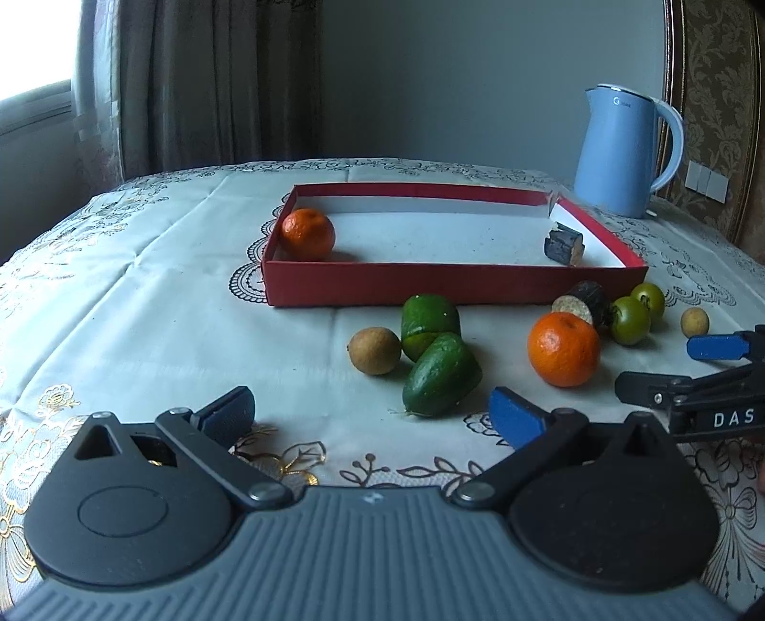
> If you set aside whichever of the small brown fruit seen at <373, 347> and the blue kettle is farther from the camera, is the small brown fruit seen at <373, 347> what remains?
yes
> A helper must lay a rope straight from the camera to one object. Which requires the longest rope, the small brown fruit seen at <373, 347> or the blue kettle?
the blue kettle
> If you rotated this photo by 180 degrees, would the blue kettle be the lower of the two, compared with the small brown fruit seen at <373, 347>?
yes
> Assuming the lens faces south, is the small brown fruit seen at <373, 347> west or east of the blue kettle?
east
> Which side of the small brown fruit seen at <373, 347>, left or right from the camera's view, can a gripper come in from sideways with no risk of bumping the blue kettle?
left
